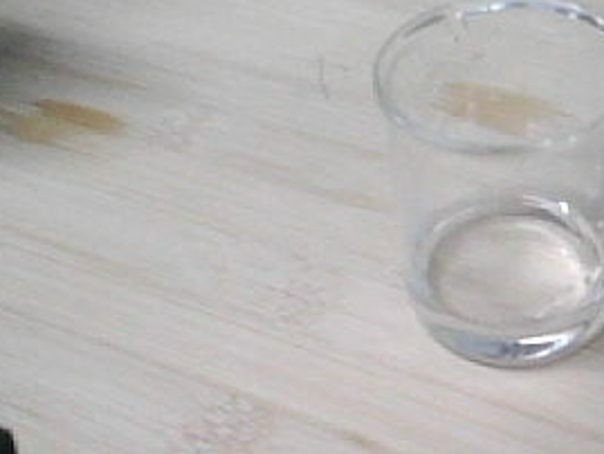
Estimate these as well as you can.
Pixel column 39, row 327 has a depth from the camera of 24.7 centimeters.
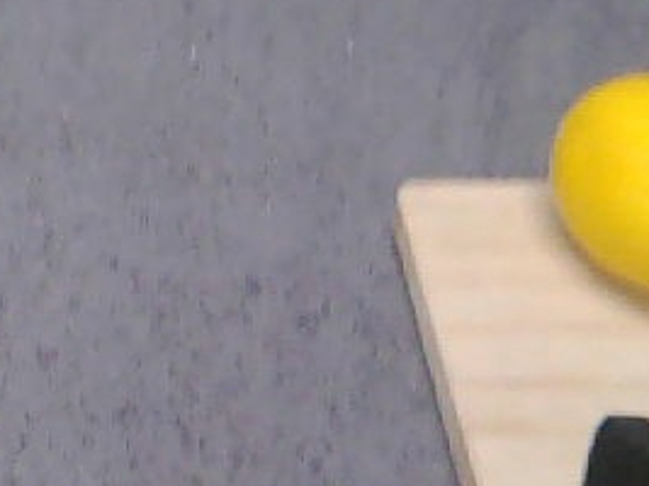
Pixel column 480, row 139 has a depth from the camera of 49.4 centimeters.
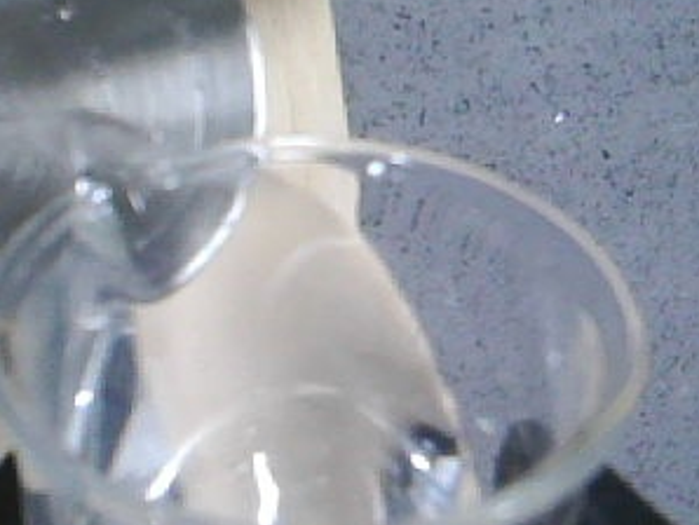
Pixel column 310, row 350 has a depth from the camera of 10.2 centimeters.
